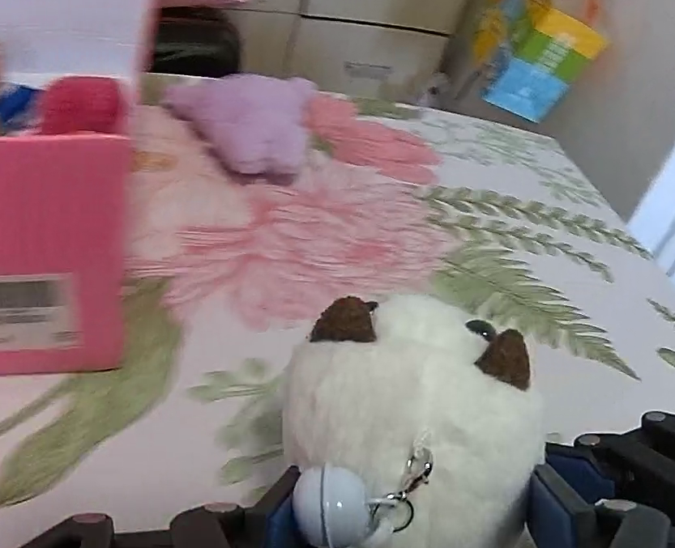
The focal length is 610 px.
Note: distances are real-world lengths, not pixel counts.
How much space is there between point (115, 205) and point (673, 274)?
92.6 centimetres

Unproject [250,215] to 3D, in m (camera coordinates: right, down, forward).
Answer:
(-0.049, -0.033, 0.341)

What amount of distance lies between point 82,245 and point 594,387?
261mm

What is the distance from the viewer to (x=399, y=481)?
0.423ft

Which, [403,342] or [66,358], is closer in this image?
[403,342]

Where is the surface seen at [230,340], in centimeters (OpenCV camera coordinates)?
(-4.8, 2.9, 26.7)

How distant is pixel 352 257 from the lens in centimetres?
33.5

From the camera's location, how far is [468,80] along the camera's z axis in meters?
1.185

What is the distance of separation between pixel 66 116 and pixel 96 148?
0.191 meters

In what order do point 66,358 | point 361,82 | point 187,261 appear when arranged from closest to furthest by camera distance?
point 66,358, point 187,261, point 361,82

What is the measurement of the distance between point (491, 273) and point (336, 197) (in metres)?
0.106

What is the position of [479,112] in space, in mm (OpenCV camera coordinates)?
(275, -327, 1160)

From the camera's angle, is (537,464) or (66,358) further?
(66,358)

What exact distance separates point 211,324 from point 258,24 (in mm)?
957

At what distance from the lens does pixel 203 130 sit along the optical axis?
0.380 m

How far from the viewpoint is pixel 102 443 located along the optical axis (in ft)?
0.693

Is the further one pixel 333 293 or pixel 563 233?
pixel 563 233

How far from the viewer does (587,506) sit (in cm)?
10.5

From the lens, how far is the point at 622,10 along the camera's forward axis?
2.562ft

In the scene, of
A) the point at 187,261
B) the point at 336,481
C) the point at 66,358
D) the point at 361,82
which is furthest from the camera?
the point at 361,82

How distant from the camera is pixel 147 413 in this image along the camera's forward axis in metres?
0.228

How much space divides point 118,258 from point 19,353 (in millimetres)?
65

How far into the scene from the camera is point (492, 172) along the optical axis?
46.0cm
